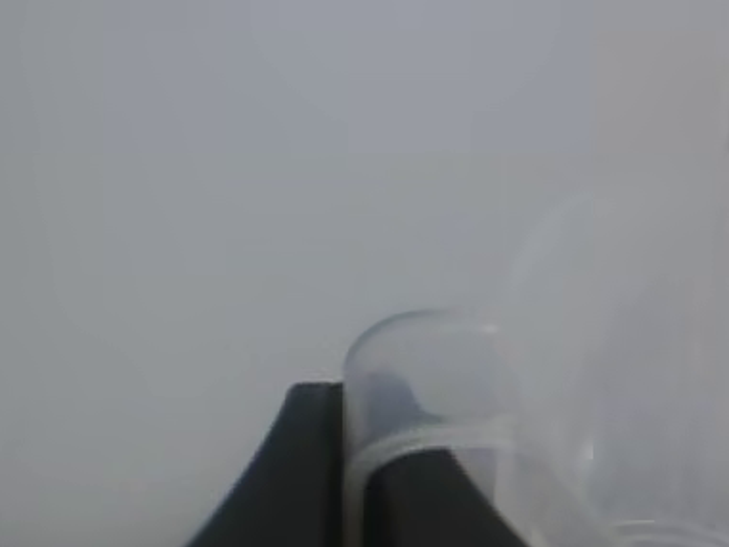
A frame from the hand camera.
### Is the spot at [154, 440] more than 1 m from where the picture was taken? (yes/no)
no

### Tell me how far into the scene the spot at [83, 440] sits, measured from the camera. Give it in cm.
47.6 cm

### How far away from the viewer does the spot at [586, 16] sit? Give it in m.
0.457 m

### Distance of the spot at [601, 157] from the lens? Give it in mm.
486 mm

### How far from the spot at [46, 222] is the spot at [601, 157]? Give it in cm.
26.4 cm

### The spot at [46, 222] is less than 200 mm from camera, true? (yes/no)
no

